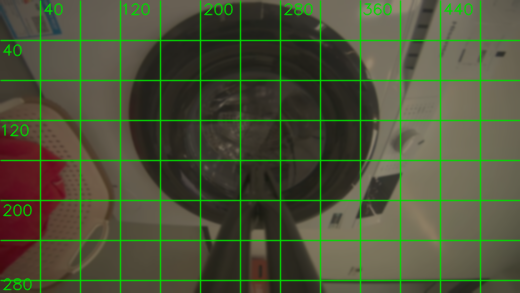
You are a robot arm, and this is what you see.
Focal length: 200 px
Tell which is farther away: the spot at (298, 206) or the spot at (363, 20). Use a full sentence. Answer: Comparing the spot at (363, 20) and the spot at (298, 206), the more distant object is the spot at (298, 206).
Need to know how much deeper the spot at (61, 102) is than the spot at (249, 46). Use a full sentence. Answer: Relative to the camera, the spot at (61, 102) is deeper than the spot at (249, 46) by 8.8cm.
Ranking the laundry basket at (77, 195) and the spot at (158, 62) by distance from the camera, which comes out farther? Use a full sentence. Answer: Of the laundry basket at (77, 195) and the spot at (158, 62), the one with the larger depth is the laundry basket at (77, 195).
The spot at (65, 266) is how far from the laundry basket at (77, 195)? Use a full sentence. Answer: The spot at (65, 266) lies at a distance from the laundry basket at (77, 195) of about 16.9cm.
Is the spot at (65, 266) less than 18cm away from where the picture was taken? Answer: No.
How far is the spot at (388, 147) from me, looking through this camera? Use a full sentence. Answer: The range from the camera to the spot at (388, 147) is 49.0cm.
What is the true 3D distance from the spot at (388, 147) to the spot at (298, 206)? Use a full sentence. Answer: The spot at (388, 147) and the spot at (298, 206) sit about 26.5cm from each other.
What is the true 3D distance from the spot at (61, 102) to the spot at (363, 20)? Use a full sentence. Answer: The 3D distance between the spot at (61, 102) and the spot at (363, 20) comes to 66.5cm.
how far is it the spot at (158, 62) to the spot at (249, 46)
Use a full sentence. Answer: The 3D distance between the spot at (158, 62) and the spot at (249, 46) comes to 17.2cm.
